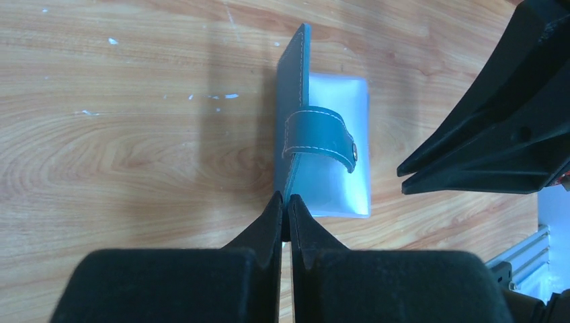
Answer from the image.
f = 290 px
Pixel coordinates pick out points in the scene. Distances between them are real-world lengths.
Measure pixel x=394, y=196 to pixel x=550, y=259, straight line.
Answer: 526 millimetres
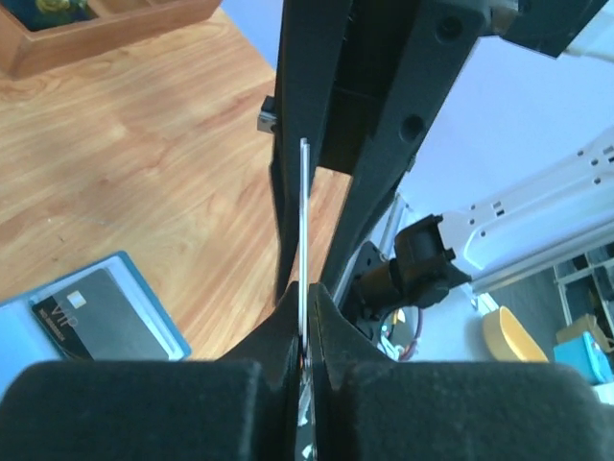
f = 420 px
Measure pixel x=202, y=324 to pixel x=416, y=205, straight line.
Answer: 563 millimetres
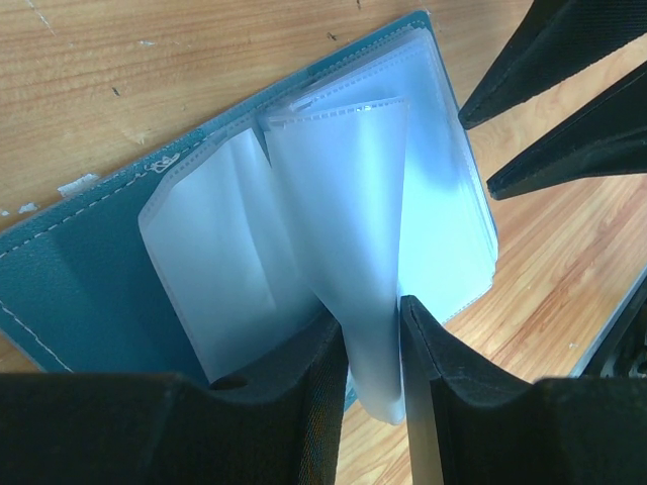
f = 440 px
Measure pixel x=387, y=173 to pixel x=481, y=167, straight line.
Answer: 97 millimetres
